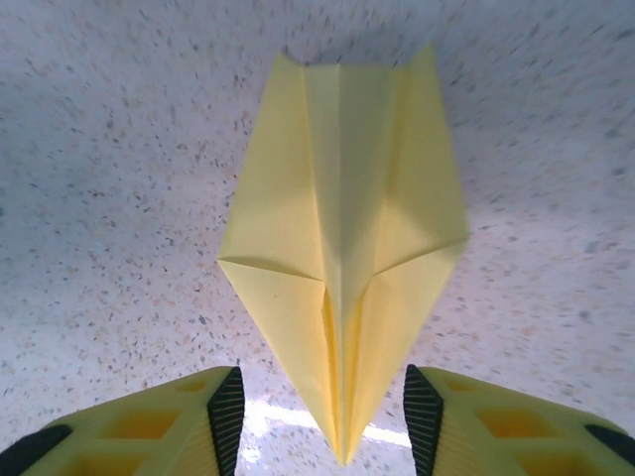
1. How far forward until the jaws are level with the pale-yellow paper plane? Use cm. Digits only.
8.7
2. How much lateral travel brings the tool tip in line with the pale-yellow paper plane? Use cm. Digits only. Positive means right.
+1.0
